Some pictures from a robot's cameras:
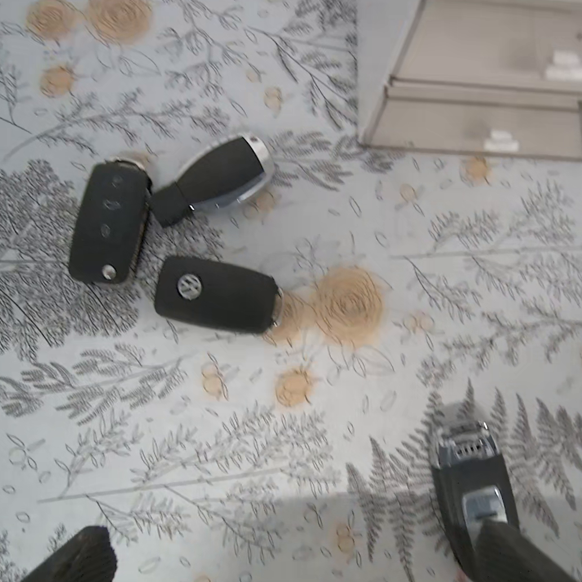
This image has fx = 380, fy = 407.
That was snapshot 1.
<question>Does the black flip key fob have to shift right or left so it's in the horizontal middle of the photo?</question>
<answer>Right</answer>
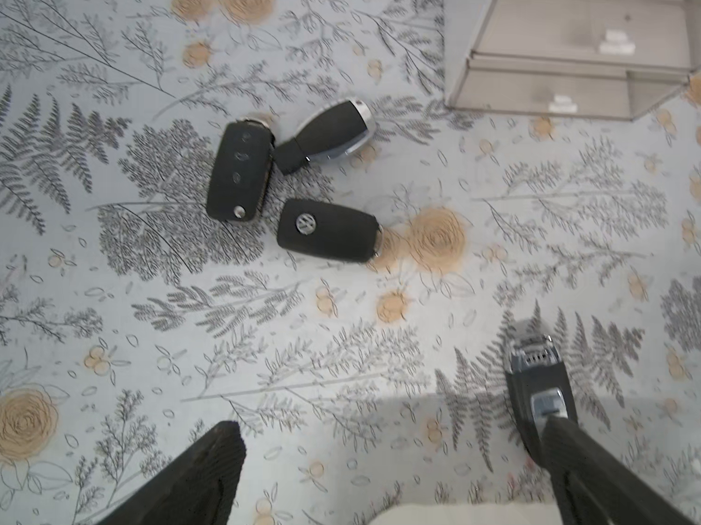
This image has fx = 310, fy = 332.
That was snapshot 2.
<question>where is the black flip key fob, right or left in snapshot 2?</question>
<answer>Left</answer>
